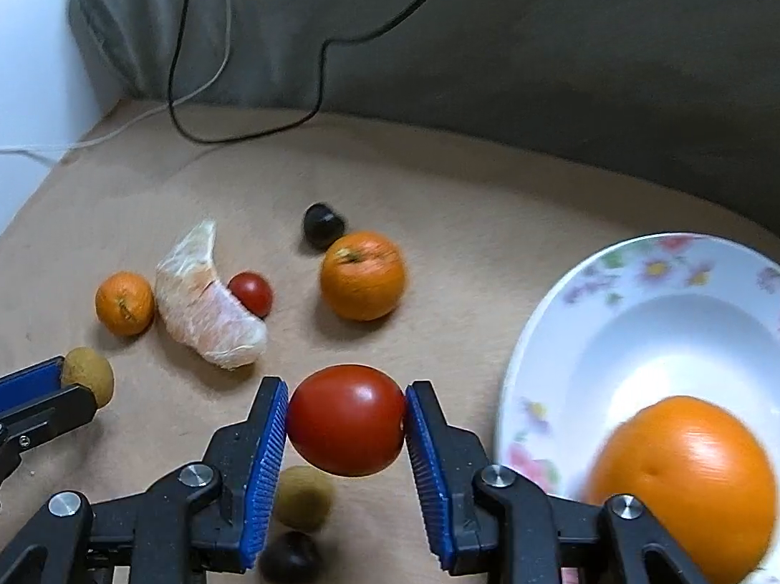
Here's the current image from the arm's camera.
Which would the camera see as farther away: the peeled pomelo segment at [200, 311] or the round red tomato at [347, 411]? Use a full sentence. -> From the camera's viewpoint, the farther of the peeled pomelo segment at [200, 311] and the round red tomato at [347, 411] is the peeled pomelo segment.
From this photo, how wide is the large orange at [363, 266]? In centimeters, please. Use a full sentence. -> To grasp the large orange at [363, 266], the gripper must open about 4 cm.
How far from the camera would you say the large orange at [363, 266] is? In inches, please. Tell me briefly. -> The large orange at [363, 266] sits 8 in from the camera.
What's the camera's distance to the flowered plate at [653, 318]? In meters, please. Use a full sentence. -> The distance from the camera to the flowered plate at [653, 318] is 0.16 m.
